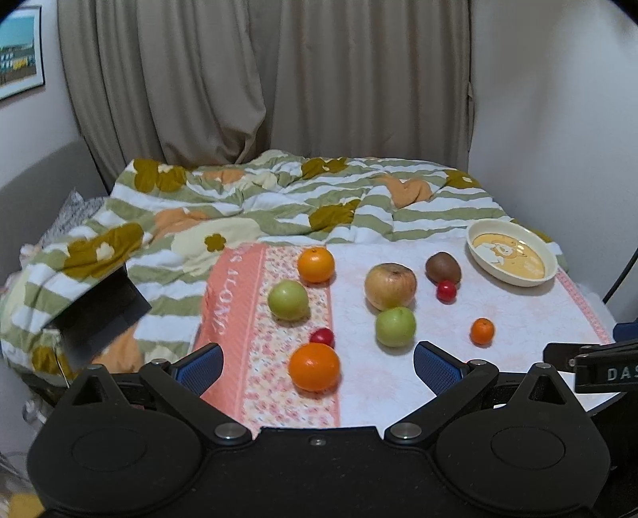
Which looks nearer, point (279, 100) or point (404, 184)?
point (404, 184)

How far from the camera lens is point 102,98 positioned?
3.436 feet

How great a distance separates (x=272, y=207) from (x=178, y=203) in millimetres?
363

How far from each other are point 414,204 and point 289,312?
2.740 feet

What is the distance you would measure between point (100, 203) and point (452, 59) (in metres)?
1.906

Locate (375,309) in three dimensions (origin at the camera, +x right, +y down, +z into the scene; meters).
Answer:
(0.082, 0.044, 0.423)

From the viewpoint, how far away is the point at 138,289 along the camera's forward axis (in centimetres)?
76.7

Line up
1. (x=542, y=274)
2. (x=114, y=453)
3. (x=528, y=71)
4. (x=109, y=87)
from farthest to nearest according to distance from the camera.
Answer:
(x=109, y=87) → (x=528, y=71) → (x=542, y=274) → (x=114, y=453)

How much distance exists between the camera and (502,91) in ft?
3.153

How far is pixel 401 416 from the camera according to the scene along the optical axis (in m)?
0.297

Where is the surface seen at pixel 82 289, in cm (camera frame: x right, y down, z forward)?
(-72.1, 3.6, 70.0)

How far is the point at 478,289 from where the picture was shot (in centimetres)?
44.0

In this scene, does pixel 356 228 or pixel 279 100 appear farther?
pixel 279 100

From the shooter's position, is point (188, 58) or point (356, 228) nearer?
point (356, 228)

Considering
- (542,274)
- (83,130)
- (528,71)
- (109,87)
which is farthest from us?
(83,130)

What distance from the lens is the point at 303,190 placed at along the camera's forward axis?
1.139 m

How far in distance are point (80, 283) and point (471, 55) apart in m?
1.967

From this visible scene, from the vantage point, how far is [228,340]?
38.7cm

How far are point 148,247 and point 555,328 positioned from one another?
3.577ft

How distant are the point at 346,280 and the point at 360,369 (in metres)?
0.164

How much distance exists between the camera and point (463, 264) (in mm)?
490

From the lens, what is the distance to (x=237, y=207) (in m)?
1.042

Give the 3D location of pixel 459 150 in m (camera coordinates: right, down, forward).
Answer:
(0.783, -0.711, 1.416)
